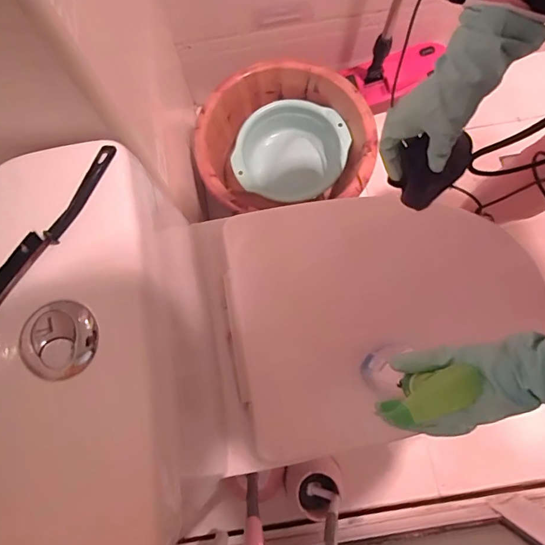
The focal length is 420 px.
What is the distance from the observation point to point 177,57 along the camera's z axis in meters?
1.036

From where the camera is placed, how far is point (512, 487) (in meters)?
1.033

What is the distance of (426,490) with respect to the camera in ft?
3.427

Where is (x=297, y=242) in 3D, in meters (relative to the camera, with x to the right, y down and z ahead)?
(0.042, -0.052, 0.721)

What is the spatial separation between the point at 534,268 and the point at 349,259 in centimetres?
30.7

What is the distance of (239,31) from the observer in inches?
38.96

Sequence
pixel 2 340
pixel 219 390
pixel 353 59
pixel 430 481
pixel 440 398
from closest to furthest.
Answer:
pixel 2 340 < pixel 440 398 < pixel 219 390 < pixel 430 481 < pixel 353 59

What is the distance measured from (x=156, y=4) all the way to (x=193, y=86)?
0.293 metres

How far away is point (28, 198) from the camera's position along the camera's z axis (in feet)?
1.331

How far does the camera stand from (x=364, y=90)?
3.794 ft

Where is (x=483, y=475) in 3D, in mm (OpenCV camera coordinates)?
(508, 488, 1063)

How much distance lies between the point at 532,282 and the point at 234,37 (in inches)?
33.17

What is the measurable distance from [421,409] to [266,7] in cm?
92.4

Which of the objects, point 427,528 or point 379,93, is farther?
point 379,93

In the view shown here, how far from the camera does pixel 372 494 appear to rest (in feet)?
3.347

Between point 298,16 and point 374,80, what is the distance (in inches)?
10.96

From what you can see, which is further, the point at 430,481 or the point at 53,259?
the point at 430,481

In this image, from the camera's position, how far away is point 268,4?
93.2cm

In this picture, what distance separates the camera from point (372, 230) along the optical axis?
29.95 inches

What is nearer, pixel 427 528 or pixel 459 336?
pixel 459 336

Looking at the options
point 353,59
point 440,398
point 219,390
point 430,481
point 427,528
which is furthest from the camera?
point 353,59

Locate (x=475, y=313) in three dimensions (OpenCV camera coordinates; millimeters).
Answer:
(353, 70, 754)

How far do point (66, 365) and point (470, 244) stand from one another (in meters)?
0.674
